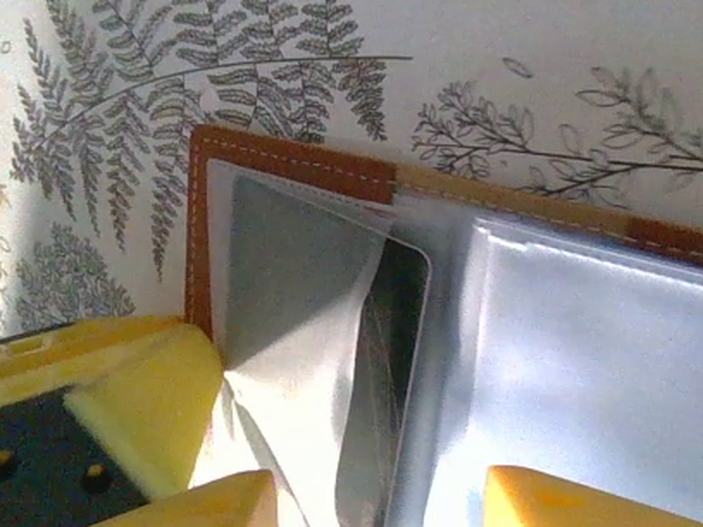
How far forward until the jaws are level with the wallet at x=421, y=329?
3.9 cm ahead.
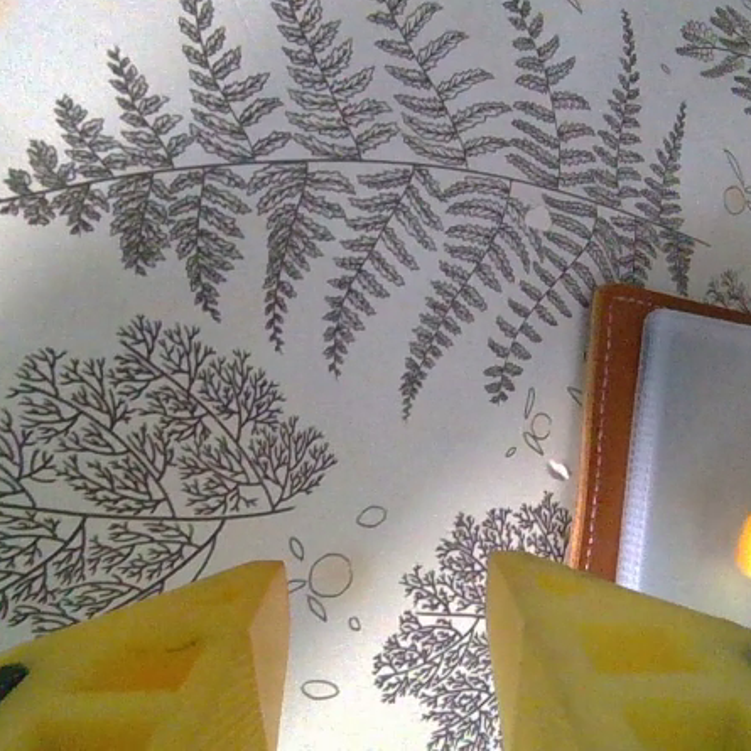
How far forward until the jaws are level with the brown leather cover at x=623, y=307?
7.1 cm ahead.
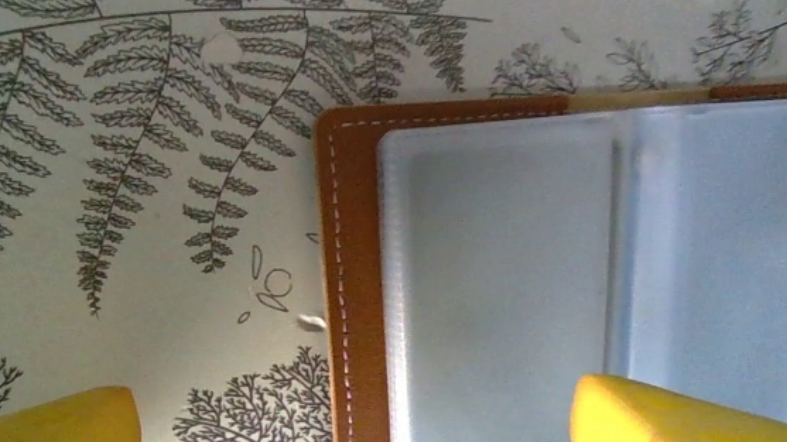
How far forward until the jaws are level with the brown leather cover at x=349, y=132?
3.2 cm ahead.
